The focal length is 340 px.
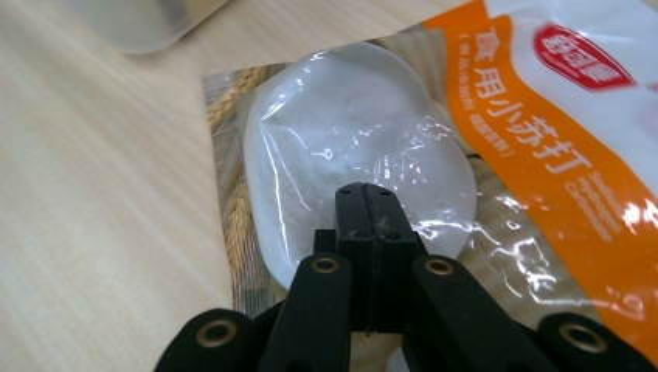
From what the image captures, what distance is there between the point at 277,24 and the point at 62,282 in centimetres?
14.8

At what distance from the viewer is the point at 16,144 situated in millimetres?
141

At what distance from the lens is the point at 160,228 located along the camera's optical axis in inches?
5.23

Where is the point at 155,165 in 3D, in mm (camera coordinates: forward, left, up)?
(142, 73, 9)

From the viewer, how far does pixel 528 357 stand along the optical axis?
0.154 feet

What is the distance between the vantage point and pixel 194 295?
0.12 m

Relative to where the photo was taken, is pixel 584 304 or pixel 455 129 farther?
pixel 455 129

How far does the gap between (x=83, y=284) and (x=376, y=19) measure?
0.18 metres

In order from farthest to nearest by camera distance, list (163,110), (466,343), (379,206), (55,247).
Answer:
(163,110) > (55,247) > (379,206) > (466,343)

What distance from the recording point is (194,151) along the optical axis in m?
0.15

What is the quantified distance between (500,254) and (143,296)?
125 mm

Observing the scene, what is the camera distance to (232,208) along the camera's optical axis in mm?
138

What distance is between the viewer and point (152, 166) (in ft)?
0.47

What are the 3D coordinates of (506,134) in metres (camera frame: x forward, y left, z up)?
(0.141, -0.075, 0.022)

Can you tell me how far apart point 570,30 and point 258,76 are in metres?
0.14

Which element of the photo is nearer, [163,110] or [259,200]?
[259,200]

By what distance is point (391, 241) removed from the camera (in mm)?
75

